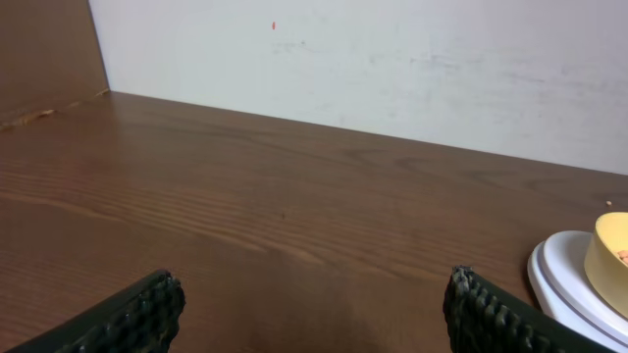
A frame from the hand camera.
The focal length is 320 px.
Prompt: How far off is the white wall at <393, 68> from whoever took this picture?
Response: 54.5 cm

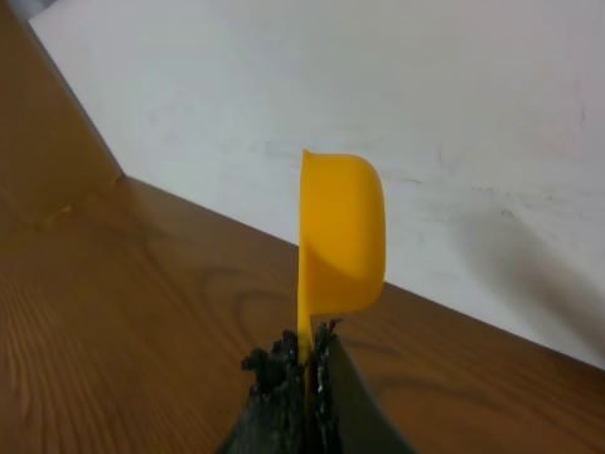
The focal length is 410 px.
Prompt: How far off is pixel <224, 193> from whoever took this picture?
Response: 59.7 cm

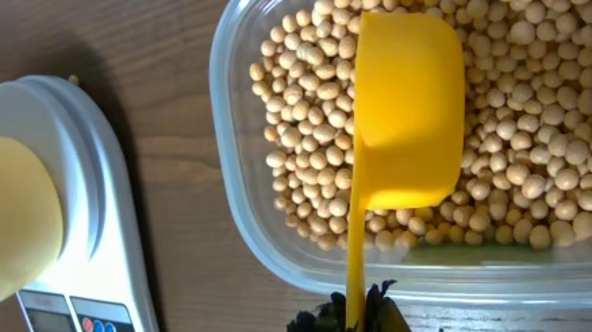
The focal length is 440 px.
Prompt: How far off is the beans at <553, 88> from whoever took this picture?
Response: 12.8 cm

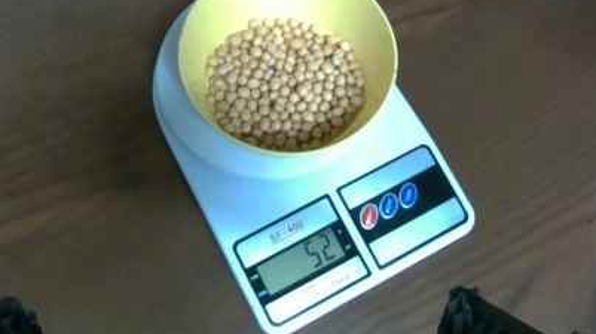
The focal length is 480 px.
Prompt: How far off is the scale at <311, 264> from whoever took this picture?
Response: 29.5 cm

